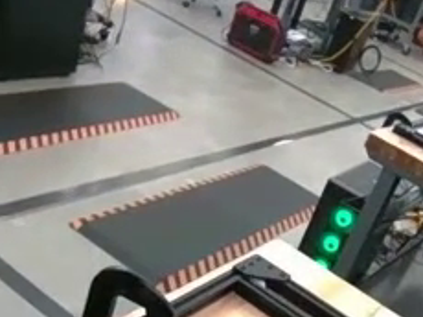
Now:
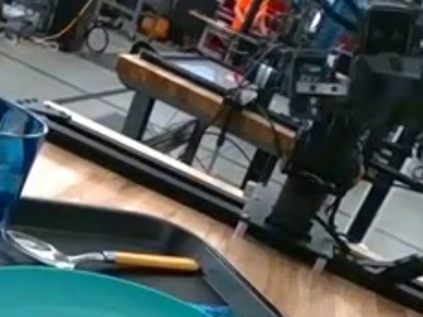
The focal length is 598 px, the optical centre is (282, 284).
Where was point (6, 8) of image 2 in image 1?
[290, 33]
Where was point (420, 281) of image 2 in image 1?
out of view
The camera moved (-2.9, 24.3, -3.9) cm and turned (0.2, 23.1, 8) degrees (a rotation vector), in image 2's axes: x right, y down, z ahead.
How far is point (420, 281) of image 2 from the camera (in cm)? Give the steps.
In image 1: out of view, so can't triangulate
Estimated depth ~ 82.2 cm
